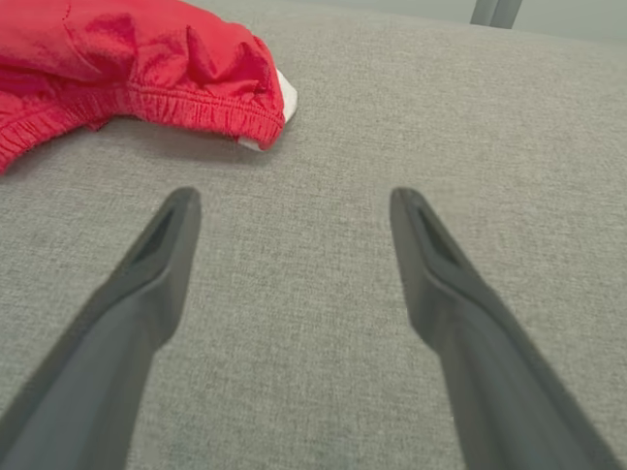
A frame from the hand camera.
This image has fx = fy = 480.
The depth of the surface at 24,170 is 22.1 cm.
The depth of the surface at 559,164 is 26.3 cm.
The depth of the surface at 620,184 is 25.5 cm.
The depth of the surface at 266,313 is 18.8 cm.
